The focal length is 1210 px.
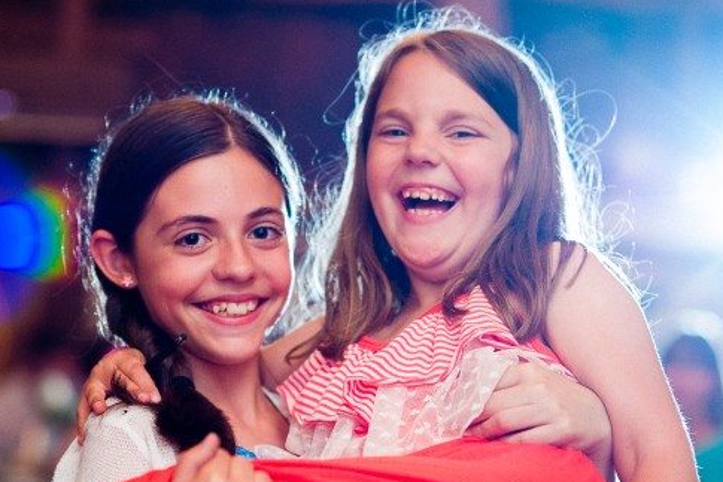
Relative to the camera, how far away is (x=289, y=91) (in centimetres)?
721

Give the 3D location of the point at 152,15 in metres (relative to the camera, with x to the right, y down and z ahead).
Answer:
(-1.28, -1.38, 7.42)

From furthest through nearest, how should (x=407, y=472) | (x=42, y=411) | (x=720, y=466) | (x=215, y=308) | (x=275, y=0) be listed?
(x=275, y=0)
(x=42, y=411)
(x=720, y=466)
(x=215, y=308)
(x=407, y=472)

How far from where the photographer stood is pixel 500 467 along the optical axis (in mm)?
1479

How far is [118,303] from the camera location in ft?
5.89

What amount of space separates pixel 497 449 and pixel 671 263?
6154 millimetres

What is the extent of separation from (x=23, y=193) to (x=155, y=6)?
1420 mm

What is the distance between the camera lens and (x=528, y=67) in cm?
186

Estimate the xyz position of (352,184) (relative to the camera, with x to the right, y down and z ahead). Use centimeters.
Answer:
(-1, -9, 200)

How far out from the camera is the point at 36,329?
8.13m

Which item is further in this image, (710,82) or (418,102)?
(710,82)

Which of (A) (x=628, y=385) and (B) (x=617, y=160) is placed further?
(B) (x=617, y=160)

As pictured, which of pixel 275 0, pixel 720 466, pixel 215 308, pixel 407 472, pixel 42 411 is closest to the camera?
pixel 407 472

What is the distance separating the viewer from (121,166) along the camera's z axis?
5.58 feet

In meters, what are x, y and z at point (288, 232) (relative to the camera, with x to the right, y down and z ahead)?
(-0.11, -0.01, 1.78)

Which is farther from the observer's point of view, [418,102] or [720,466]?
[720,466]

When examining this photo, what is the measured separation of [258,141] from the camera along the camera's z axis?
176 cm

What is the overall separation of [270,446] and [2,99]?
19.7 ft

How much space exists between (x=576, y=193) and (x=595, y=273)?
0.27m

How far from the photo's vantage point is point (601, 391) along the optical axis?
1627 mm

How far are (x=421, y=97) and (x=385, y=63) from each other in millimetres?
154

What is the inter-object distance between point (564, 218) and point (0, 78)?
19.5ft

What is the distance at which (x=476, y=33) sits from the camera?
1870mm
